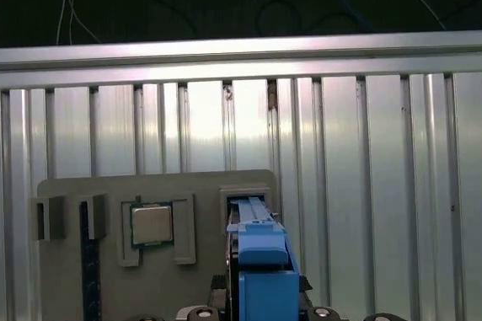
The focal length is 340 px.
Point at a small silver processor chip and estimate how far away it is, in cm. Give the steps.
Position in the image: (152, 226)
Edges: (131, 224), (172, 224)
Size in pixels = 172 - 131 = 41 px
True size ≈ 3.3 cm
Distance from the camera = focal length × true size / size in pixels = 340 × 3.3 / 41 = 27.4 cm
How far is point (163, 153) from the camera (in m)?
0.300
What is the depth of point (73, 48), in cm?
29.8
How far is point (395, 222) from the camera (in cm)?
29.9
